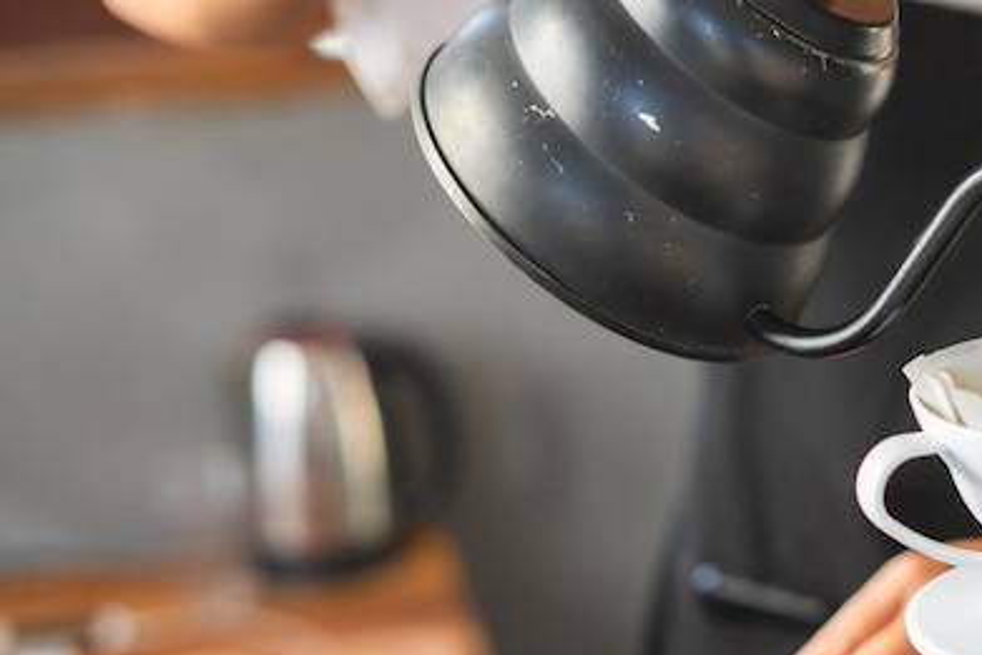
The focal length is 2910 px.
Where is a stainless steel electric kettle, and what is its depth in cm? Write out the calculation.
Pixel: (342, 447)
Opposite edges: (330, 573), (355, 332)
Span in the image = √((355 − 330)² + (573 − 332)²) = 242 px
Actual span ≈ 18.9 cm
Distance = focal length × actual span ÷ span in the image = 2910 × 18.9 ÷ 242 = 227.3 cm
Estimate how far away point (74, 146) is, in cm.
226.3
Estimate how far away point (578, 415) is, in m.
2.44
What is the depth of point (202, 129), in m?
2.28
